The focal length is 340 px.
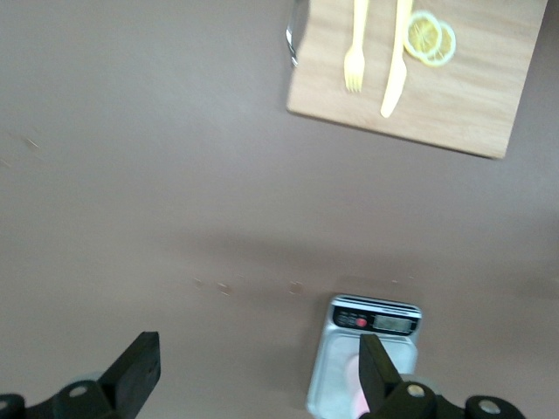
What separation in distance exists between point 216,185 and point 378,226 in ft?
0.819

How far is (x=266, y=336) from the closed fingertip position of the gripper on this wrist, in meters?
0.384

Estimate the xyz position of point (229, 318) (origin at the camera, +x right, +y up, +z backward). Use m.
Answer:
(-0.081, -0.160, -0.516)

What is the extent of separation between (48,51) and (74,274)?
0.304m

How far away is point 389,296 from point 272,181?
10.19 inches

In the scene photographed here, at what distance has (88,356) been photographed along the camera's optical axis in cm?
50.7

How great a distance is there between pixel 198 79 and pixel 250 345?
15.69 inches

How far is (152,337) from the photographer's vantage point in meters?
0.148

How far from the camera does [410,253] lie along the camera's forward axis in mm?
525

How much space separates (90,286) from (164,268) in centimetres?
11.1

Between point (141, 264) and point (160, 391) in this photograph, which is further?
point (160, 391)

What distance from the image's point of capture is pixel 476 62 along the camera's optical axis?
472 millimetres

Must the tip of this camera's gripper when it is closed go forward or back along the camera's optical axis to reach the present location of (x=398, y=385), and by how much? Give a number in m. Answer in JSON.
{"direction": "back", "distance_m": 0.053}

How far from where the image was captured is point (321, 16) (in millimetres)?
451

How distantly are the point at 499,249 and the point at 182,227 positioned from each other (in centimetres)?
49.4

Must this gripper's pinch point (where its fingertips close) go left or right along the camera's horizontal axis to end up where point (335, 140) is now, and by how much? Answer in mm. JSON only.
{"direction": "right", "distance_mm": 88}

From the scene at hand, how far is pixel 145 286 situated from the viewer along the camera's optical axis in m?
0.498

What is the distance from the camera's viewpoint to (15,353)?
497mm

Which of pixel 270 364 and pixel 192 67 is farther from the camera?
pixel 270 364

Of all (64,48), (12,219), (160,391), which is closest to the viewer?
(64,48)

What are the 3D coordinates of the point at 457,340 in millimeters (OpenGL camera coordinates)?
(289, -209, -554)

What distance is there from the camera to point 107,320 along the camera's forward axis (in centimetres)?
50.1

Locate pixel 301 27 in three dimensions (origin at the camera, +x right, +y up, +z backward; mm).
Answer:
(26, 252, -456)

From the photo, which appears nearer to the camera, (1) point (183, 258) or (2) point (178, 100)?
(2) point (178, 100)

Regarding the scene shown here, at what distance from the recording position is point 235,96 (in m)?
0.467

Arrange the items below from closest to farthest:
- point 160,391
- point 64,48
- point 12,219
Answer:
point 64,48 < point 12,219 < point 160,391

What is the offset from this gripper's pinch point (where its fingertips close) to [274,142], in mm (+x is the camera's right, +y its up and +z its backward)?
(0, 163, -317)
